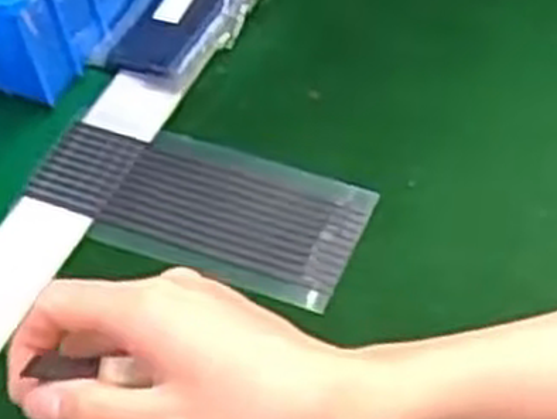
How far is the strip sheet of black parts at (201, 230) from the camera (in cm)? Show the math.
Endpoints: (42, 160), (353, 254)
Physical size ≈ 15.9 cm
Size in the image = √((353 − 42)² + (254 − 160)²) = 325 px
Focal length ≈ 1090 px
Depth = focal length × physical size / size in the image = 1090 × 15.9 / 325 = 53.3 cm
